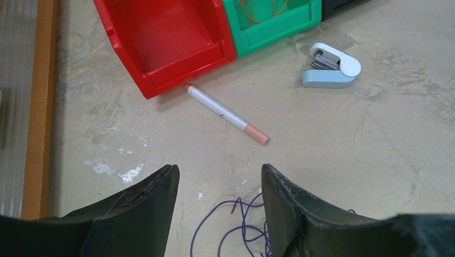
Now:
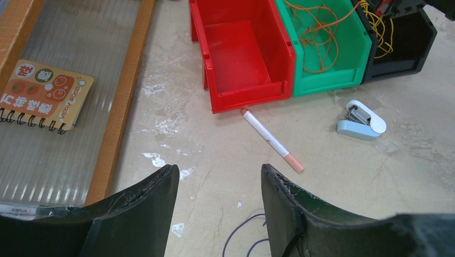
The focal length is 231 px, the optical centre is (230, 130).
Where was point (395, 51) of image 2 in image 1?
out of view
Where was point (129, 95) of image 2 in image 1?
[46, 100]
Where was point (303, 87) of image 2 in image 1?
[247, 42]
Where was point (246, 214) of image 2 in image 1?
[209, 205]
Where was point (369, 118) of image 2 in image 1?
[338, 61]
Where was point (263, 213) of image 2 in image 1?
[229, 200]
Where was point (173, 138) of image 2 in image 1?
[112, 138]
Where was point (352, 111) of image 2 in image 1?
[316, 57]
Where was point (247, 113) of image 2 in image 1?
[190, 89]
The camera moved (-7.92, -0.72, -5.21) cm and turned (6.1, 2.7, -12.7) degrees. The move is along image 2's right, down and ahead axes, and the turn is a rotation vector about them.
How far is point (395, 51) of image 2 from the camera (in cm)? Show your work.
Match in image 1: out of view, so can't triangulate
Depth by eye ≈ 41.0 cm
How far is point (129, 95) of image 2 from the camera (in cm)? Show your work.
Match in image 1: (46, 100)
Lens distortion: small
Corrected for the turn = (46, 100) rotated by (-6.1, -2.7, 12.7) degrees = (40, 82)
Parallax in x = 40 − 129 = -89 px
Pixels from centre = 40 − 230 = -190 px
Depth = (focal length × move right − pixels from centre × move ahead) ÷ parallax = (231 × (-7.92) − (-190) × (-5.21)) ÷ (-89) = (-1829.52 − 989.9) ÷ (-89) = -2819.42 ÷ (-89) = 31.7 cm
